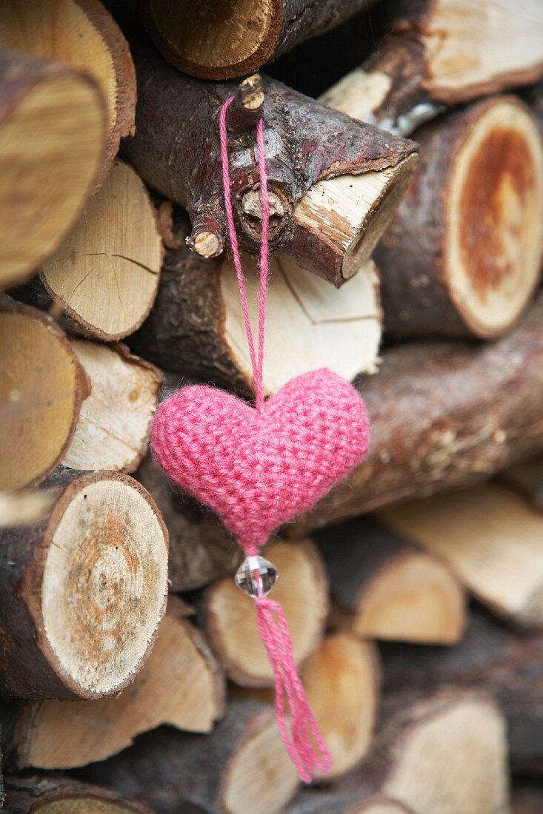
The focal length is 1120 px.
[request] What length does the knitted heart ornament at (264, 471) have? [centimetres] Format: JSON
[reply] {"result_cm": 23.9}
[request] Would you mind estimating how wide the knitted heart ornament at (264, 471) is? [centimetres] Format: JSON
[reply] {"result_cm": 6.5}
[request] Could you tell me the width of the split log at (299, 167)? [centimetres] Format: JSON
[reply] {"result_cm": 5.8}
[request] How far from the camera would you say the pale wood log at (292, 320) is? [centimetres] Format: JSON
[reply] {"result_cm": 43.9}
